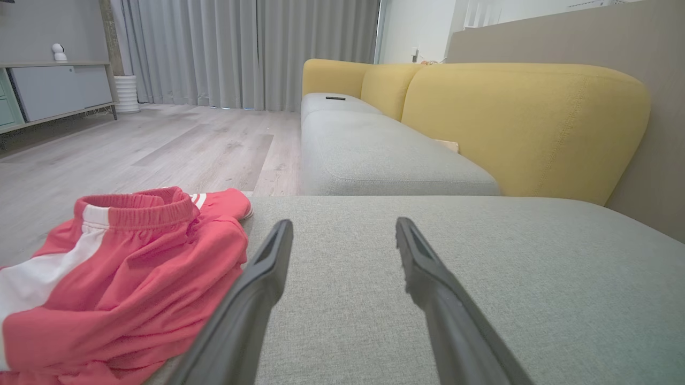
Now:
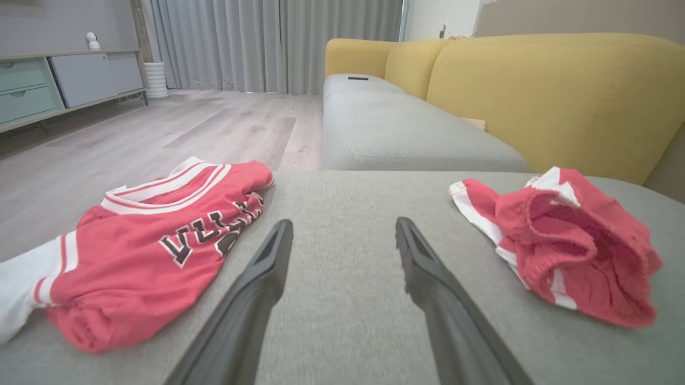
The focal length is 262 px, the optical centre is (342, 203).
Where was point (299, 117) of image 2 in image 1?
[276, 135]
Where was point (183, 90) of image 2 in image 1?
[155, 105]
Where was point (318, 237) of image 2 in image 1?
[302, 273]
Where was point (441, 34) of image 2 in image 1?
[414, 58]
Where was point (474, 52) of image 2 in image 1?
[446, 78]
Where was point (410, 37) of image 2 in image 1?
[385, 59]
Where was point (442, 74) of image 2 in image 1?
[416, 97]
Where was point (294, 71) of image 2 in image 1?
[271, 89]
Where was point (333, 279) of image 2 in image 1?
[318, 321]
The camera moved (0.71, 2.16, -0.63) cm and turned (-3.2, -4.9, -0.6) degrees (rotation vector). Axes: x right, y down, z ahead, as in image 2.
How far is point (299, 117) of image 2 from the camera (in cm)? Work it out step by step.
Match in image 1: (276, 135)
Lens distortion: small
Corrected for the turn = (276, 135) rotated by (3.2, 4.9, 0.6) degrees = (299, 120)
Shift in y = 120 - 117 = 3 px, too small to triangulate
Estimated depth ≈ 243.2 cm
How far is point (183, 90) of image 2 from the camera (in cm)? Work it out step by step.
Match in image 1: (155, 105)
Lens distortion: small
Corrected for the turn = (155, 105) rotated by (3.2, 4.9, 0.6) degrees = (184, 92)
Shift in y = 92 - 90 = 2 px, too small to triangulate
Estimated depth ≈ 350.0 cm
